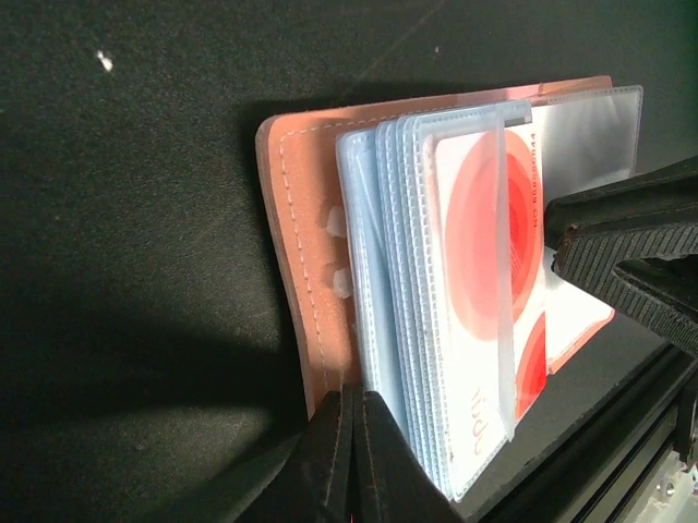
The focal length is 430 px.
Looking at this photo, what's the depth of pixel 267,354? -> Approximately 0.087 m
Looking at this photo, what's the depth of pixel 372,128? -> Approximately 0.082 m
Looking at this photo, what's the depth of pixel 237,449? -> Approximately 0.086 m
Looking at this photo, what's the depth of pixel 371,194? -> Approximately 0.084 m
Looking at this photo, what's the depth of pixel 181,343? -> Approximately 0.076 m
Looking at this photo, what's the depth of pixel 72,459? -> Approximately 0.067 m
